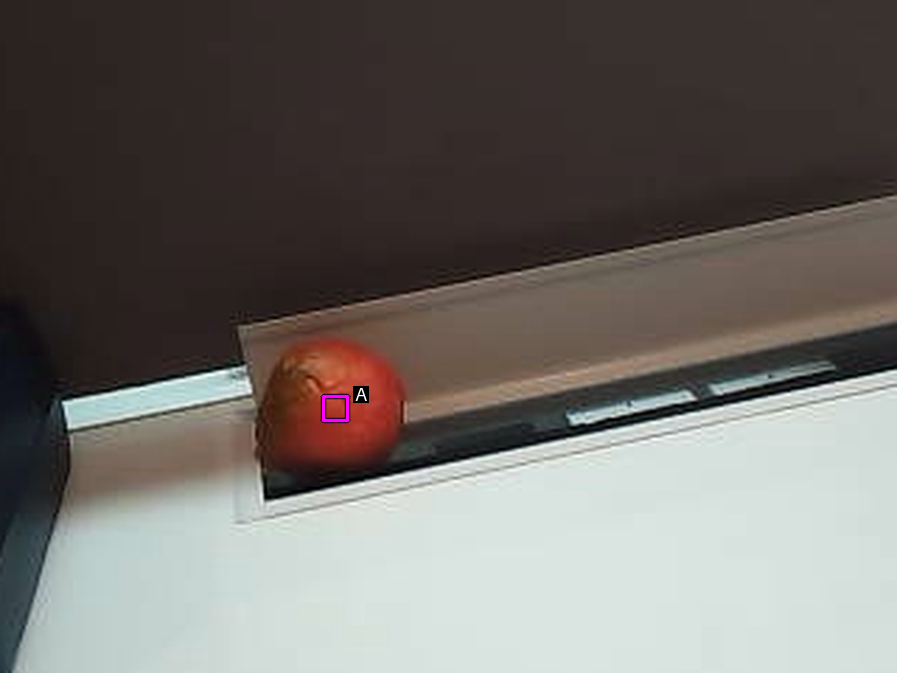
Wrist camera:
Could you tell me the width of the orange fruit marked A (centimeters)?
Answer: roughly 6.8 centimeters
